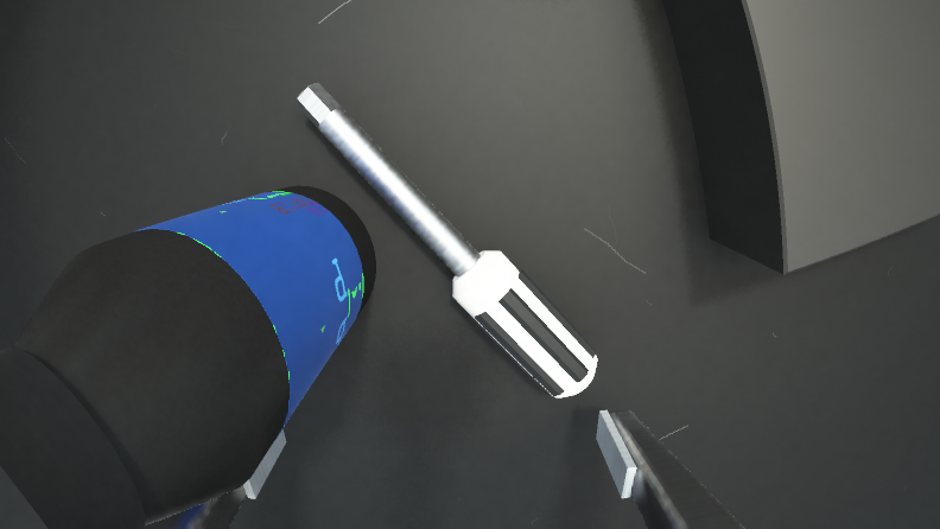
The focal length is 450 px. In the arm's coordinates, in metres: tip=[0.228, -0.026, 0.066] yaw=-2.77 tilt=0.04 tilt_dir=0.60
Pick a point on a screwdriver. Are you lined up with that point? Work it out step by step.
Screwdriver: pixel (476, 273)
Spot straight below the gripper: (443, 391)
Gap right in the image ≈ 0.013 m
Gap up in the image ≈ 0.044 m
Image right, in the arm's axes = (cos(yaw), sin(yaw)) = (cos(-2.77), sin(-2.77)) = (-0.932, -0.363)
Image up, in the arm's axes = (-sin(yaw), cos(yaw)) = (0.363, -0.932)
Move = gap right × image right + gap up × image up = 0.013 × (-0.932, -0.363) + 0.044 × (0.363, -0.932) = (0.004, -0.046) m
Target = tip + move = (0.228, -0.026) + (0.004, -0.046) = (0.232, -0.072) m
Length of the move = √(0.004² + (-0.046)²) = 0.046 m
Lined up (within 0.02 m)? 0.046 ≥ 0.02, so no
